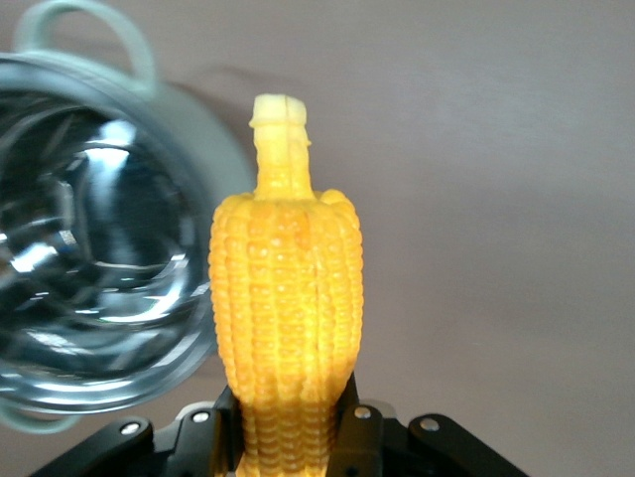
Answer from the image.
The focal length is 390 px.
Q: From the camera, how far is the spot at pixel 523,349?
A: It's about 41.8 centimeters away.
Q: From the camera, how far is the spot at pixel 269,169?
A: It's about 12.1 centimeters away.
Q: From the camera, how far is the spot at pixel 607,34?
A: It's about 32.4 centimeters away.
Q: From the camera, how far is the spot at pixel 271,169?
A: It's about 12.1 centimeters away.
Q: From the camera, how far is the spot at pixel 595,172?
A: It's about 35.9 centimeters away.
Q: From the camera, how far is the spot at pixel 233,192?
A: It's about 30.8 centimeters away.
